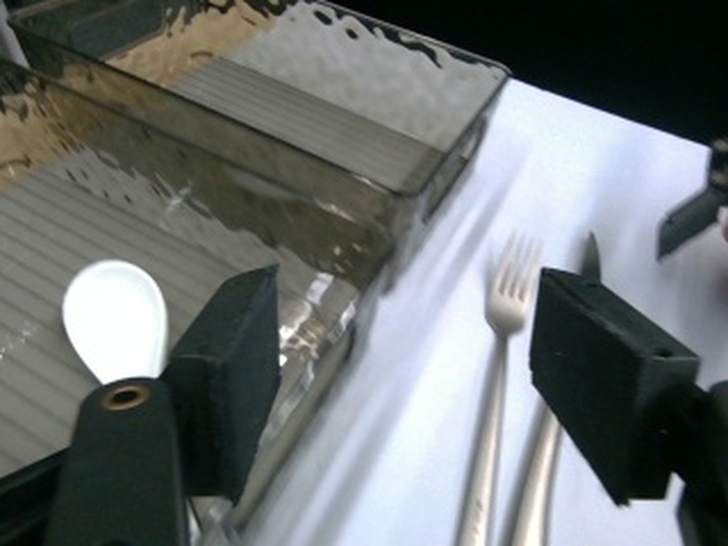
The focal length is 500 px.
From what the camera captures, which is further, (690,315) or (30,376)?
(690,315)

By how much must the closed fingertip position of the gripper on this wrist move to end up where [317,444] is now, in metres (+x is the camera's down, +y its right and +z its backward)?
(0.069, -0.030, -0.107)

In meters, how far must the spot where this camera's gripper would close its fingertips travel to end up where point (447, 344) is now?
0.156

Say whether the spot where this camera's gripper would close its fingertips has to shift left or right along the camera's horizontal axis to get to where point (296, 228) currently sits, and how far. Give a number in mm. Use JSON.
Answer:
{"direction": "left", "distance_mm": 42}

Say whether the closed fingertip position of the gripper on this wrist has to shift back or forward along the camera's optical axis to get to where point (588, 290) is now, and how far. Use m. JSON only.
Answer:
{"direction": "back", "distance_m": 0.024}

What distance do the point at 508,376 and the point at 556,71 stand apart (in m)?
0.454

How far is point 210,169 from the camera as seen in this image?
0.233 metres

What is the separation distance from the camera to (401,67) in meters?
0.346

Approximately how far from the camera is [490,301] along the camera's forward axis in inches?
11.08

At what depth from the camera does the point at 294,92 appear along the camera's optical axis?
0.397 metres

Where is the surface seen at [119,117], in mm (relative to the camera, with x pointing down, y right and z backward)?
(-76, -118, -238)

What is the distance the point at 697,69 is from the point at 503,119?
0.938ft

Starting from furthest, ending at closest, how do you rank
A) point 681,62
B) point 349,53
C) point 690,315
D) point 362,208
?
point 681,62, point 349,53, point 690,315, point 362,208

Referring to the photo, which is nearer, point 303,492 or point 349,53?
point 303,492

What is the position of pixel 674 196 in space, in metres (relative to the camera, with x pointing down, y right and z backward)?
(-0.057, 0.232, -0.366)

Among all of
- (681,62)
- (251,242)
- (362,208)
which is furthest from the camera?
(681,62)

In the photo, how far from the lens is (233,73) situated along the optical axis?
403 mm

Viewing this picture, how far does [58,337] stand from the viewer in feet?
0.773

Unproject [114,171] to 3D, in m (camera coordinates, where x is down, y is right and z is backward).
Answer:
(-0.056, -0.138, -0.273)

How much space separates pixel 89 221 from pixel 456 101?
9.70 inches

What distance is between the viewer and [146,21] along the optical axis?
1.175ft

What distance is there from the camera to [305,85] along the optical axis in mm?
394

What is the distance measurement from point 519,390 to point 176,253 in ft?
0.654

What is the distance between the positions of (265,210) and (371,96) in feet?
0.579

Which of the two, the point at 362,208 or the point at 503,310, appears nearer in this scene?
the point at 362,208

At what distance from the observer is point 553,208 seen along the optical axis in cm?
34.1

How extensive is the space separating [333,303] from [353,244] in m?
0.046
